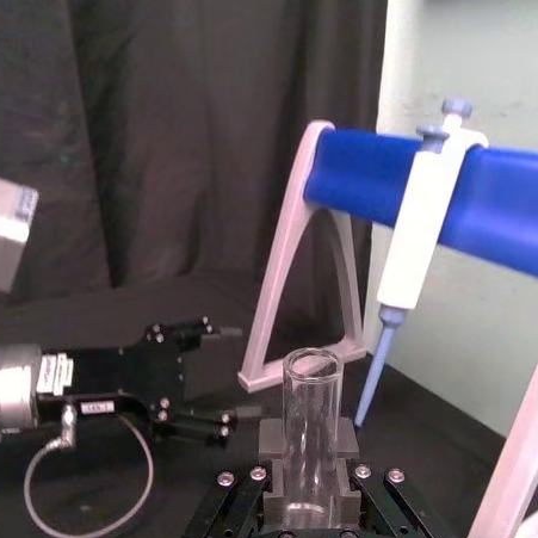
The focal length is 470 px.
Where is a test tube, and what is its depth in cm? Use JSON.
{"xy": [311, 369], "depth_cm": 14.5}
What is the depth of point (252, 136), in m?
0.76
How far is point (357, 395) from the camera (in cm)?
51.6
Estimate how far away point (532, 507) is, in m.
0.38
